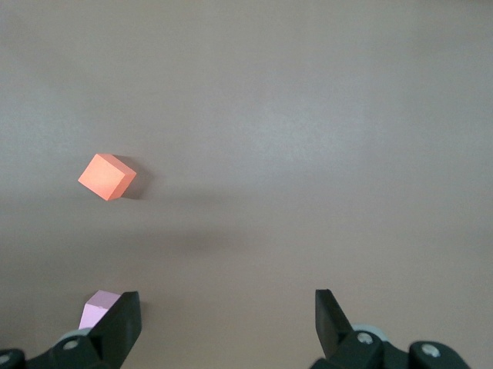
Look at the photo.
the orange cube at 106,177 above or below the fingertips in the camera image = above
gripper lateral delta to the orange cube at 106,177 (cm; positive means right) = -23
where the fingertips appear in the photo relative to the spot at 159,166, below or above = below
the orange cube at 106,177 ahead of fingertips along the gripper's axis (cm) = 36
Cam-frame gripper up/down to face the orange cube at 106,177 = up
